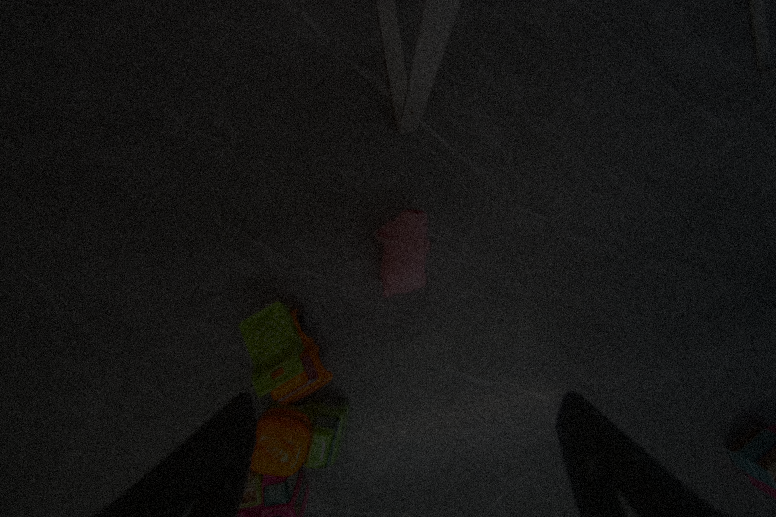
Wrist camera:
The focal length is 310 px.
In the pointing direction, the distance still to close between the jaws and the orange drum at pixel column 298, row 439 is 0.04 metres.
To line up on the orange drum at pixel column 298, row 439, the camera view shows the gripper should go down.
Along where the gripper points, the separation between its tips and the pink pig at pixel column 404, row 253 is 0.09 metres.
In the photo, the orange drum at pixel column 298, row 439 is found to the left of the gripper.
